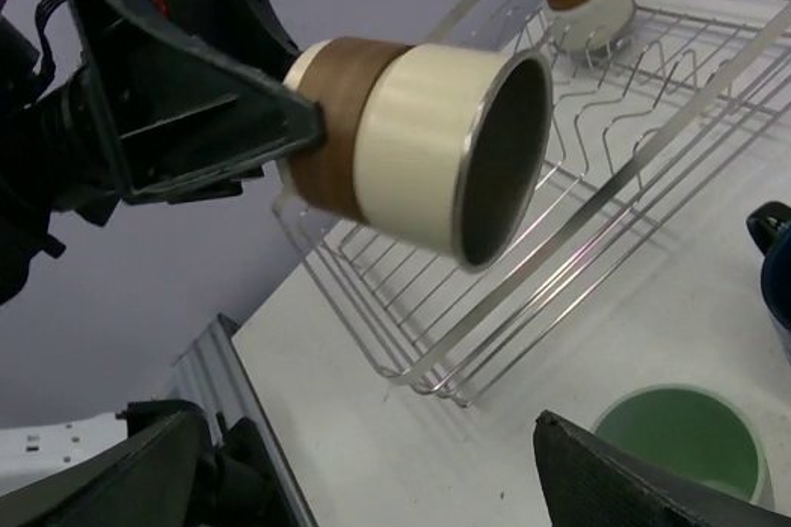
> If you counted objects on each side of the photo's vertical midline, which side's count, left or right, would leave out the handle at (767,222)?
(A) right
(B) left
B
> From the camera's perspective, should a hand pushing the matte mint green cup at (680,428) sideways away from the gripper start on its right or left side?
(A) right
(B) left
B
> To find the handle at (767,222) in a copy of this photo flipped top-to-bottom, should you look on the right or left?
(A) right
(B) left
A
